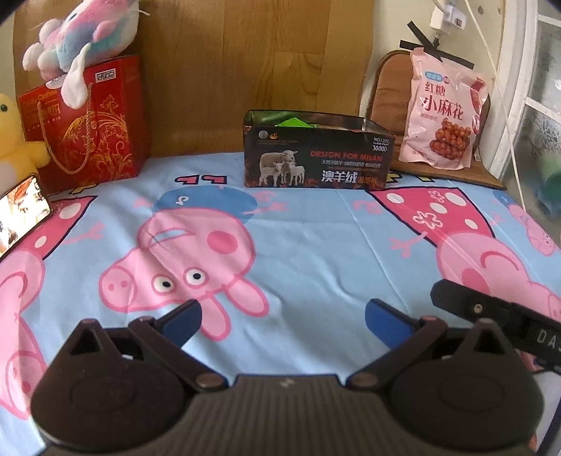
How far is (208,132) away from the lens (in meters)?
0.43

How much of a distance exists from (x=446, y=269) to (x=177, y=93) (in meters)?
0.48

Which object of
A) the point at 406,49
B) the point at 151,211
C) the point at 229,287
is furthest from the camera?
the point at 406,49

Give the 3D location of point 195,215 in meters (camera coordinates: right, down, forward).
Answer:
(-0.100, -0.028, 0.276)

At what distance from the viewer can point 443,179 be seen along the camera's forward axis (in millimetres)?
411

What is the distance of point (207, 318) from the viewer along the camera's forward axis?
0.18m

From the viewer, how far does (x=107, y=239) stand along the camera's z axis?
0.773 feet

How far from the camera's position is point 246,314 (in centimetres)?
18.9

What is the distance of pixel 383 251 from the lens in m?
0.25

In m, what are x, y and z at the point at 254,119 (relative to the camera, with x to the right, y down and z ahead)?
(-0.051, -0.189, 0.373)

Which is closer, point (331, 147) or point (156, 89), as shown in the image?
point (331, 147)

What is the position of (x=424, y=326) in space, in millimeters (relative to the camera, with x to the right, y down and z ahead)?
(53, 32, 87)

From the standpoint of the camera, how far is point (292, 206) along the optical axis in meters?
0.30

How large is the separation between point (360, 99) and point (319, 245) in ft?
1.19

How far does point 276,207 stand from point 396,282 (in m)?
0.15

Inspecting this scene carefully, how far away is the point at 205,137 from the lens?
1.428 ft

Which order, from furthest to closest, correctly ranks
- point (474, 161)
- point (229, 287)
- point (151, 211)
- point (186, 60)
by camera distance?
1. point (474, 161)
2. point (186, 60)
3. point (151, 211)
4. point (229, 287)

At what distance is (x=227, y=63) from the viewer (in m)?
0.36

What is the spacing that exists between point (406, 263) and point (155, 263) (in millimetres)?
239

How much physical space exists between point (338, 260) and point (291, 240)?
50 mm

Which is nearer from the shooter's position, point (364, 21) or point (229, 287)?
point (229, 287)

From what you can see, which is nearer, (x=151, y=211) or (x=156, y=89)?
(x=151, y=211)

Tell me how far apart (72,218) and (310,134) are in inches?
12.85
